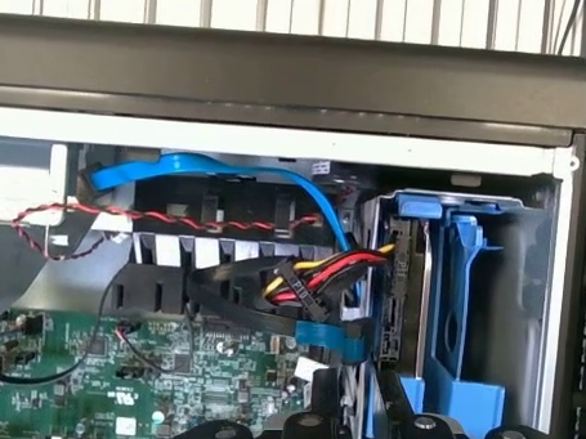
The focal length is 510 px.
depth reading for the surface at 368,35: 36.7 centimetres
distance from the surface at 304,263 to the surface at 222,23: 26.0 centimetres
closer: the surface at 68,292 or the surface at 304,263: The surface at 304,263
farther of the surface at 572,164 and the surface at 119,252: The surface at 119,252
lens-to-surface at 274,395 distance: 34.3 centimetres
